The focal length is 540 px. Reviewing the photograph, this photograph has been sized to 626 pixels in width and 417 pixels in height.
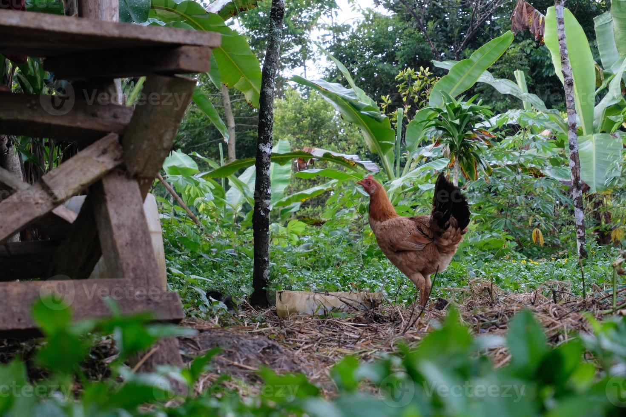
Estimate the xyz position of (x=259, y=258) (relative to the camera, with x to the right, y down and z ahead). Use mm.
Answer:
(-401, 376, 4027)

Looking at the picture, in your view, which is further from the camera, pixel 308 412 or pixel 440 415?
pixel 308 412

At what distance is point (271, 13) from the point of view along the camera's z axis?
3.98m

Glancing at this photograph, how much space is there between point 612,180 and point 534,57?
31.7ft

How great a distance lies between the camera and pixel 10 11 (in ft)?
5.32

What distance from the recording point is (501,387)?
1.03 meters

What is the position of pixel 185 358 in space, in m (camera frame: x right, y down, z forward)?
(-0.52, 0.61, 2.19)

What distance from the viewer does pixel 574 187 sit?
6.86m

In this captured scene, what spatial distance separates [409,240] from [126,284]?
3.33 meters

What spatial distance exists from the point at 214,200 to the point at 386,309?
469cm

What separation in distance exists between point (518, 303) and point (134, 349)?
8.76 ft

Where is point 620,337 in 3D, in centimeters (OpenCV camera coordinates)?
(68, 29, 118)

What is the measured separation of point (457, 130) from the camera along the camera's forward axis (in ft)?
22.0

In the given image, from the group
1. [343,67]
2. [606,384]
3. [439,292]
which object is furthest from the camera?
[343,67]

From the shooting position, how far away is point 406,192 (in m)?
9.16

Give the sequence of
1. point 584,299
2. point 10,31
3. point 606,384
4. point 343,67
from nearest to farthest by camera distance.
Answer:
point 606,384 < point 10,31 < point 584,299 < point 343,67

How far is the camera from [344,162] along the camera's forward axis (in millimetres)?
7477

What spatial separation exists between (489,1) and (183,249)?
46.5ft

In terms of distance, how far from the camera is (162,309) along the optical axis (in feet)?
6.21

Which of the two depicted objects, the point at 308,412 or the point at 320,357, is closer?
the point at 308,412

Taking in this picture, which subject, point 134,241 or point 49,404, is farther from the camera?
point 134,241

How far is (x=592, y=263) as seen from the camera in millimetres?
5914

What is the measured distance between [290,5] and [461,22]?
18.9 ft
